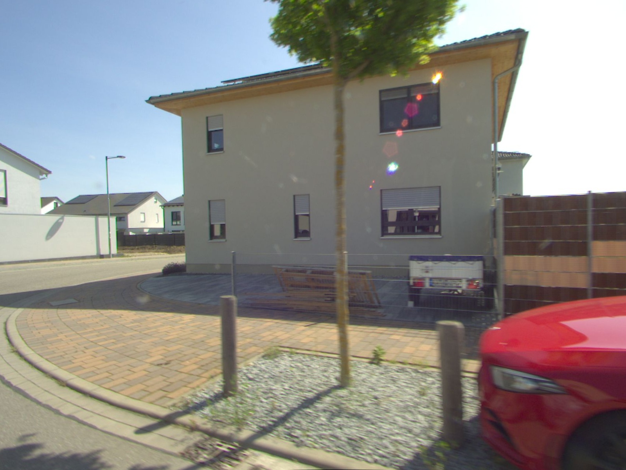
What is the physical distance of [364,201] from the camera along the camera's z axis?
11.1 meters

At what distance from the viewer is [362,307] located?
697 centimetres

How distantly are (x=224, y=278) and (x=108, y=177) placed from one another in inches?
736

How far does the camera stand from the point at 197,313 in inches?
290

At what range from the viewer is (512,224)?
5.30m

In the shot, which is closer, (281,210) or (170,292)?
(170,292)

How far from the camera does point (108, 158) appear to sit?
86.2ft

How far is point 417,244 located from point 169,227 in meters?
55.8

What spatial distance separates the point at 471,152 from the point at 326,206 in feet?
14.2

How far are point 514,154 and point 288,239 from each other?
20.1 metres

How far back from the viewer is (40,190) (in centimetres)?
2850

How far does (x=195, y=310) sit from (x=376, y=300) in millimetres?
3550

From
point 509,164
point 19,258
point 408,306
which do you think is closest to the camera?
point 408,306

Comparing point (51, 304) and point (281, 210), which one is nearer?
point (51, 304)

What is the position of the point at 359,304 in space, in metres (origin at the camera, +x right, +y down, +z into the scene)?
(0.80, 1.14, 6.53)

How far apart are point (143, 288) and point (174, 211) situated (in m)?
52.1

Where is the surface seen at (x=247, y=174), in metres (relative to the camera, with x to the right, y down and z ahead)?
(-2.10, -1.90, 12.72)

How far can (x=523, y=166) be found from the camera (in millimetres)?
24888

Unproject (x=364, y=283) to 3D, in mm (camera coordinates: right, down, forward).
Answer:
(902, 810, 6604)

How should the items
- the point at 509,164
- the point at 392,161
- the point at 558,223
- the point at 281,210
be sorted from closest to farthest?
the point at 558,223
the point at 392,161
the point at 281,210
the point at 509,164

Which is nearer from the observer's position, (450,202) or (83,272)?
(450,202)

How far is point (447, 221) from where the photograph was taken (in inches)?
401

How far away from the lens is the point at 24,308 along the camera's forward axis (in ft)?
29.5
